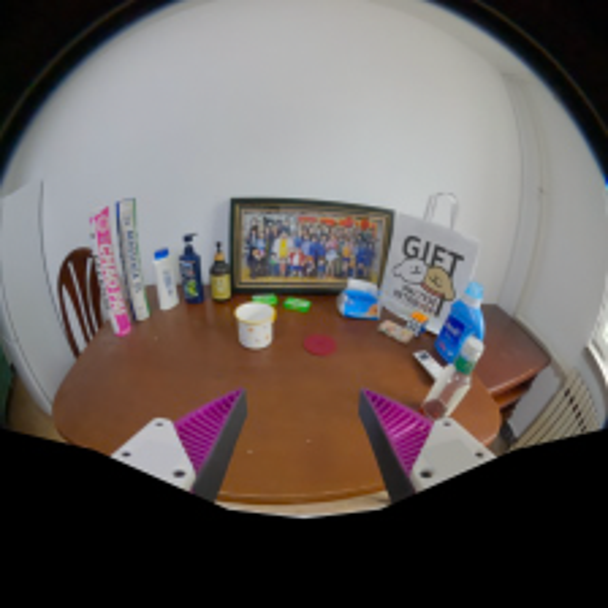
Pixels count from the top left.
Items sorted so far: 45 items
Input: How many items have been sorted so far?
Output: So far, 45 items have been sorted.
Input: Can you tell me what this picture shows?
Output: A gripper with two purple-ridged fingers faces a brown wooden table holding assorted household items in front of a plain white wall.
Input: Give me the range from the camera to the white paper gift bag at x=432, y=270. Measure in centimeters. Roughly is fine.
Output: 66 cm
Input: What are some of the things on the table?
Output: Bottles, a white cup, a framed photo, a gift bag, tall tubes, and a red disc.
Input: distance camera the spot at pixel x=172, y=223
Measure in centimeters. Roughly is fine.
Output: 78 cm
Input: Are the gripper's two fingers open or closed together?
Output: The gripper's fingers are open, with a clear gap between them.
